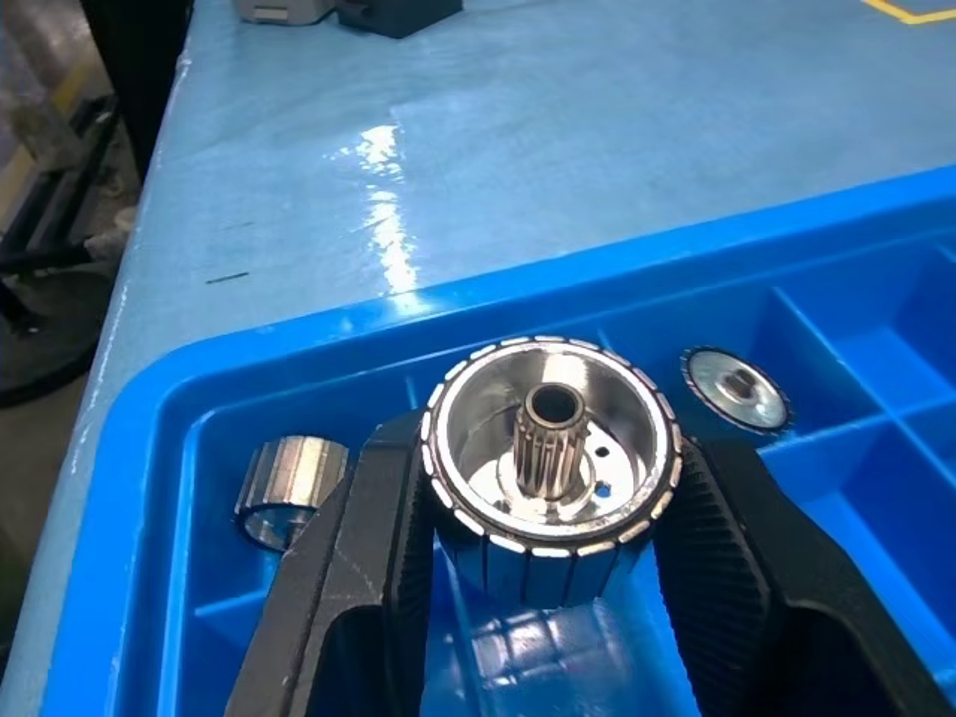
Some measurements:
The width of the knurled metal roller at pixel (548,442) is 34 millimeters.
